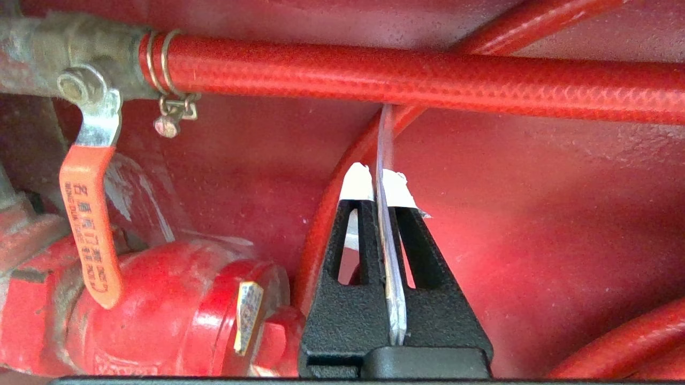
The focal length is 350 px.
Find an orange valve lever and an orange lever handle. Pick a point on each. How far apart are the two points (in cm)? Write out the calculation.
Orange valve lever: pixel (96, 98), depth ≈ 13.1 cm
Orange lever handle: pixel (84, 166), depth ≈ 12.9 cm
Gap across the image ≈ 2.6 cm
Depth gap = 13.1 − 12.9 = 0.2 cm
Straight-line distance = √(gap across the image² + depth gap²) = √(2.6² + 0.2²) = 2.6 cm
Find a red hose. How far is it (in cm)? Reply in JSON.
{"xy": [536, 17], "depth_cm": 15.5}
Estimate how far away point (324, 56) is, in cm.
13.5
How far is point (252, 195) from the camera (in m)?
0.25
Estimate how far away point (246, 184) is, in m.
0.25
